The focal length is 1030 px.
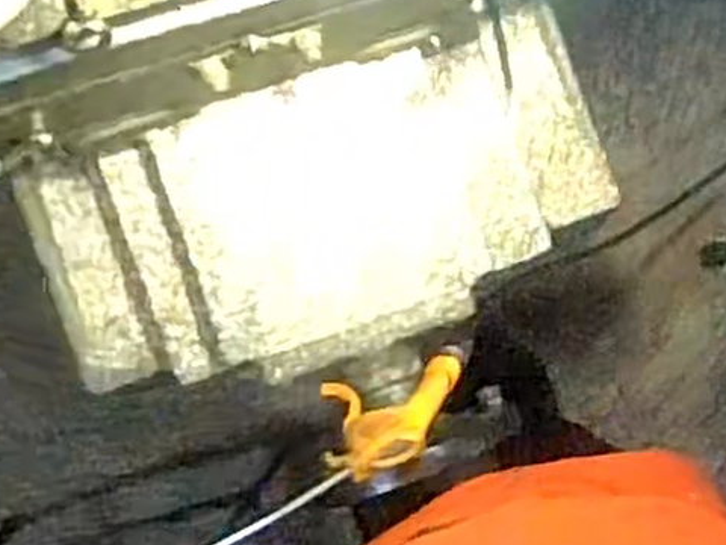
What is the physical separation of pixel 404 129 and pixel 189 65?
16.8 centimetres

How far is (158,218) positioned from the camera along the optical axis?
765 millimetres

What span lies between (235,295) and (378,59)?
19.1cm

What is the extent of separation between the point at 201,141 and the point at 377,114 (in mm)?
120

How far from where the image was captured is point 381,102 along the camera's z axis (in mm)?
736

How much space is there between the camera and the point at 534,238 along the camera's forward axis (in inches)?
29.53

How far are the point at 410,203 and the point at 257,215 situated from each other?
10.5 cm

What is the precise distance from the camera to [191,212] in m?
0.734

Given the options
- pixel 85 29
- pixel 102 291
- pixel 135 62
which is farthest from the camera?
pixel 102 291

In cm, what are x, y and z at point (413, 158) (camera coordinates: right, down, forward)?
(3.7, -8.2, 73.8)

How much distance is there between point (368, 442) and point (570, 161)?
27.3 cm

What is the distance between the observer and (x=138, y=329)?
798 mm

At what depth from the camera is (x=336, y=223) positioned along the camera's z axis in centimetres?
73.5

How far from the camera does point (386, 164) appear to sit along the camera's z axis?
73.8cm

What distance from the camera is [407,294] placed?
73.3cm

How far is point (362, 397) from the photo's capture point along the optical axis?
737mm

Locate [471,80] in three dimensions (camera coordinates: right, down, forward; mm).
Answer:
(80, -142, 754)

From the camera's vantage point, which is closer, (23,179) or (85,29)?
(85,29)

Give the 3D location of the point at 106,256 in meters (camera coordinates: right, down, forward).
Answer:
(-0.183, -0.013, 0.801)

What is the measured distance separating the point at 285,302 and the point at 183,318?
7.6 centimetres

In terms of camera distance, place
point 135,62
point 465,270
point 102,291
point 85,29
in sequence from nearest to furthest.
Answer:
point 85,29
point 135,62
point 465,270
point 102,291

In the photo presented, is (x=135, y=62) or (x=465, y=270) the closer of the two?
(x=135, y=62)
